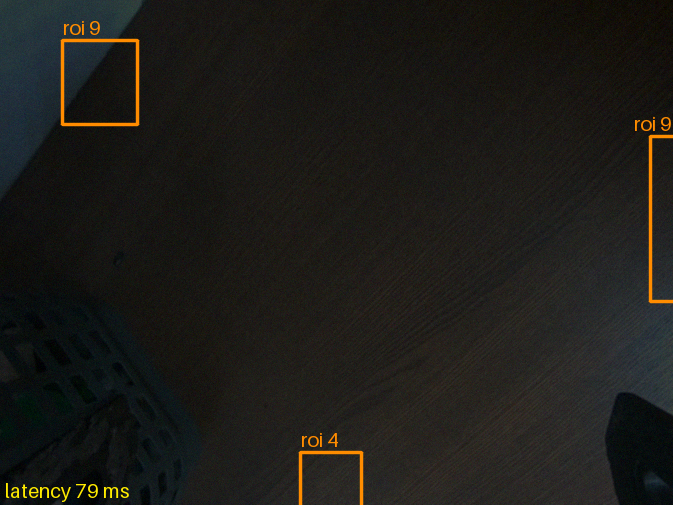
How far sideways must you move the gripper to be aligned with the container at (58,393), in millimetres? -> left by 245 mm
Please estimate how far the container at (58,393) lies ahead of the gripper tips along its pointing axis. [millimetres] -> 197 mm
